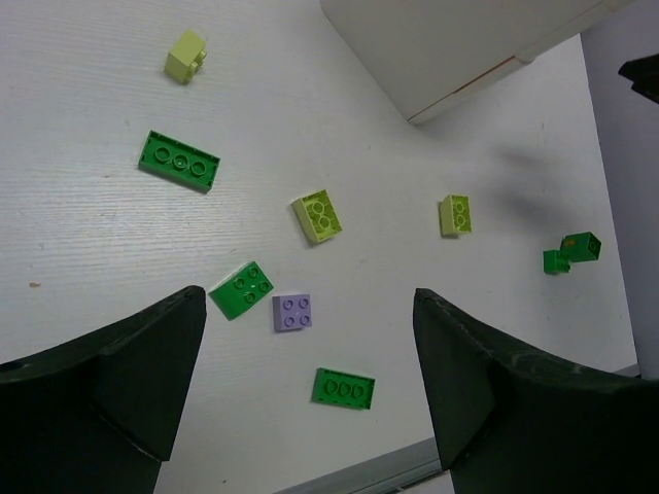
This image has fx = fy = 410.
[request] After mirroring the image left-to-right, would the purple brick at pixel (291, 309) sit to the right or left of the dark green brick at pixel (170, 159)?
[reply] left
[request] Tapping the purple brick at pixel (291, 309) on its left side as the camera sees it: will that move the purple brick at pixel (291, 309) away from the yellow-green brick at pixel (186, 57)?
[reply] yes
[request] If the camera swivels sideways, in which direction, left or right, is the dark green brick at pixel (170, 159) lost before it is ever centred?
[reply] right
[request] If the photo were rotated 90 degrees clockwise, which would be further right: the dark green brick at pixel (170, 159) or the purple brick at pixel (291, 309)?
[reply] the dark green brick
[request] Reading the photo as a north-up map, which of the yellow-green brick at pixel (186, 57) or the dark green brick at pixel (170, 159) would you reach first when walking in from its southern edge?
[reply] the dark green brick
